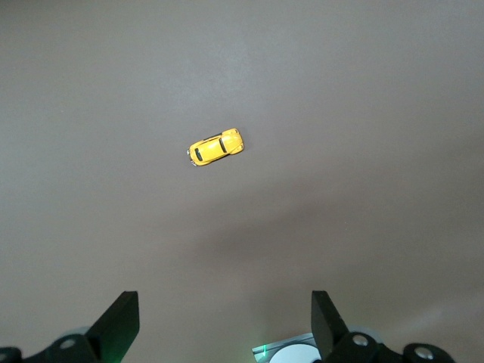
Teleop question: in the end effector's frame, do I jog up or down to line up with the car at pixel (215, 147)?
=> Up
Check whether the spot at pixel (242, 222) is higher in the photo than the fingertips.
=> Yes
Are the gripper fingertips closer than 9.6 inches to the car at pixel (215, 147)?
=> No
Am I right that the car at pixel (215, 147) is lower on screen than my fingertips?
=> No
